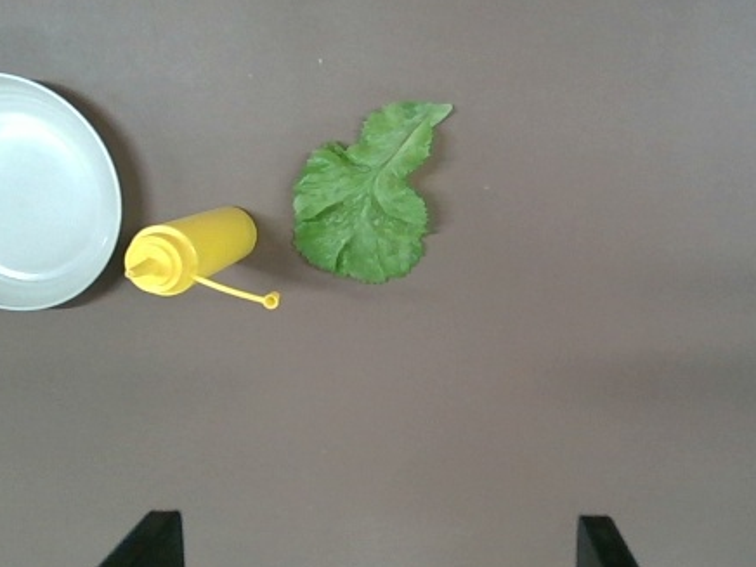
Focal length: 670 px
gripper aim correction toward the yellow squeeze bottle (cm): left 15 / up 5
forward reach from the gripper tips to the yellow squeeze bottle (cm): 28
